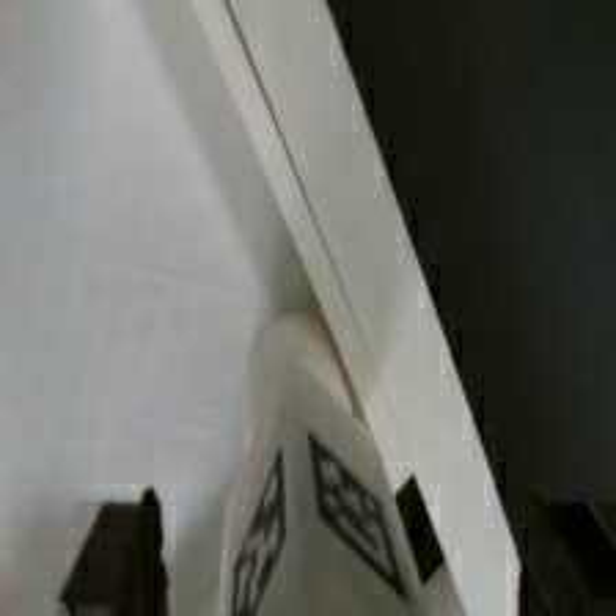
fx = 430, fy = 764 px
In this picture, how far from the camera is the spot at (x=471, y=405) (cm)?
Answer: Approximately 16.5 centimetres.
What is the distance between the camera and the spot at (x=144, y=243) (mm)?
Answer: Approximately 139 millimetres.
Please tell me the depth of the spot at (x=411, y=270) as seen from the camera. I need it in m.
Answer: Approximately 0.124 metres.
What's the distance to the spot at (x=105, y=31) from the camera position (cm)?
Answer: Approximately 12.8 centimetres.
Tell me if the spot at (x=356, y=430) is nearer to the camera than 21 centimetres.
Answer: Yes.
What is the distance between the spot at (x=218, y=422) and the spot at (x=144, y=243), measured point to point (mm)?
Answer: Approximately 42 millimetres.
